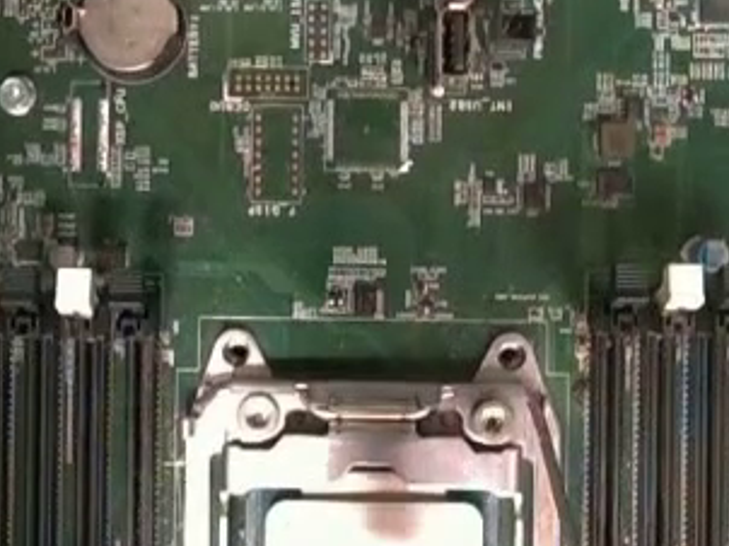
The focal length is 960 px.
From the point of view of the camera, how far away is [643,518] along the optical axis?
19.6 centimetres

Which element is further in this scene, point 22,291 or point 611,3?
point 611,3

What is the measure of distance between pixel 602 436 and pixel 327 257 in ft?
0.218

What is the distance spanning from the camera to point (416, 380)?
19.6cm

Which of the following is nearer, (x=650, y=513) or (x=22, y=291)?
(x=22, y=291)

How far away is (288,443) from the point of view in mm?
189

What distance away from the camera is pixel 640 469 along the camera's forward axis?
19.6 centimetres

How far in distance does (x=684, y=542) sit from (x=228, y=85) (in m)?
0.131

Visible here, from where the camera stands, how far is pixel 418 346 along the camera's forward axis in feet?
0.645

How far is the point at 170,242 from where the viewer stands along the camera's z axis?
195mm

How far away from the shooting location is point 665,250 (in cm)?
19.9

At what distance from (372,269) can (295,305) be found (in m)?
0.017

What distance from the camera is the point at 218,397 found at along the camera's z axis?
191 millimetres

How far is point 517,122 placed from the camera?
198mm

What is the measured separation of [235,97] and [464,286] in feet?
0.199

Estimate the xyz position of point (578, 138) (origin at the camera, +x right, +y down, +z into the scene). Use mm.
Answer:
(44, -28, 198)

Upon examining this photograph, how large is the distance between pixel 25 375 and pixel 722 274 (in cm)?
14.1

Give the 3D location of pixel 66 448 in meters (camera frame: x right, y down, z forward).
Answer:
(-0.060, 0.035, 0.192)

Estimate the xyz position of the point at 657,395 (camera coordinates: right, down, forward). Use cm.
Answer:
(5.9, 2.5, 19.6)

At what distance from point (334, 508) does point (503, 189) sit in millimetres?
72
